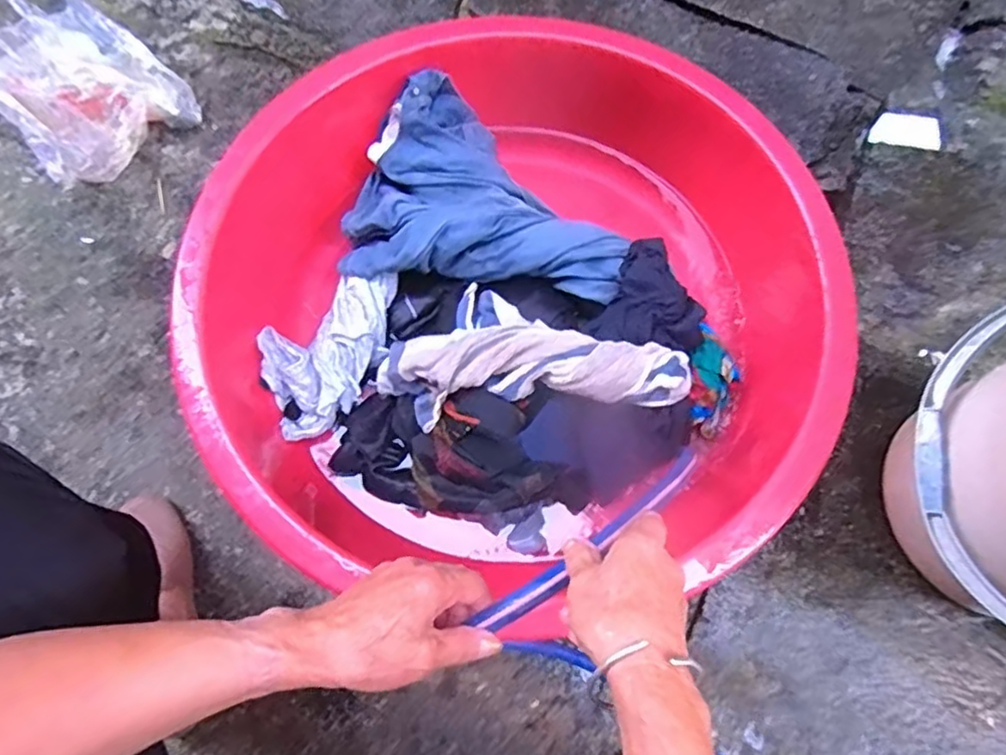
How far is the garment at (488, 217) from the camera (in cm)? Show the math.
Edge pixels: (344, 255), (626, 255)
True size ≈ 34.1 cm
Size in pixels = 626 − 344 = 282 px
Focal length ≈ 640 px
Distance = focal length × true size ÷ size in pixels = 640 × 34.1 ÷ 282 = 77.4 cm
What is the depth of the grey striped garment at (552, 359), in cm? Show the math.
Edge pixels: (376, 389), (687, 354)
True size ≈ 33.0 cm
Size in pixels = √((687 − 376)² + (389 − 354)²) = 313 px
Distance = focal length × true size ÷ size in pixels = 640 × 33.0 ÷ 313 = 67.5 cm
